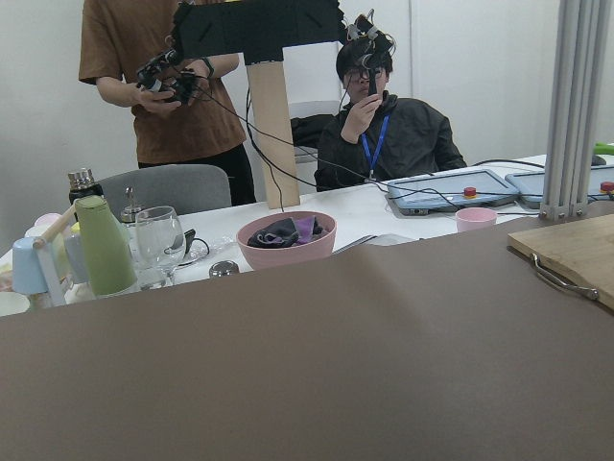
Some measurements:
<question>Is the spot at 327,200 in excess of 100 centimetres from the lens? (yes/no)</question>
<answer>Yes.</answer>
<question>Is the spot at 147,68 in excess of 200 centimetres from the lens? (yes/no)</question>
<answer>No.</answer>
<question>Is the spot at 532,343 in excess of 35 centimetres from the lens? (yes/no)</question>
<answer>Yes.</answer>
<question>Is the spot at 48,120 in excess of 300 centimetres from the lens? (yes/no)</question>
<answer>No.</answer>
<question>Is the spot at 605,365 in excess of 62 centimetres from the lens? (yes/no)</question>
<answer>No.</answer>
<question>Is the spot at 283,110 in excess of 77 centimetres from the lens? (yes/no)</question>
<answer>Yes.</answer>
